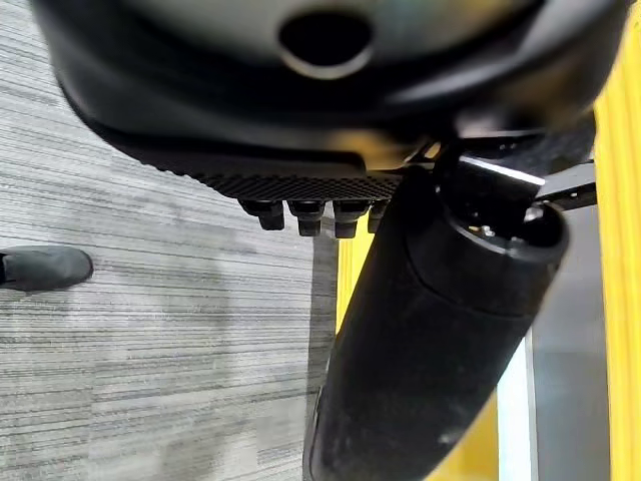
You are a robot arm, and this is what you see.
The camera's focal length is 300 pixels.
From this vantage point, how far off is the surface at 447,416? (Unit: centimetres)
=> Approximately 7.3 centimeters.
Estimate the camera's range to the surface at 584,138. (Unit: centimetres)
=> The camera is 5.9 centimeters from the surface at 584,138.
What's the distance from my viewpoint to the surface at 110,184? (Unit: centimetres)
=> Looks like 52.3 centimeters.
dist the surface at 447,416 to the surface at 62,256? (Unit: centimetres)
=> roughly 59.6 centimeters
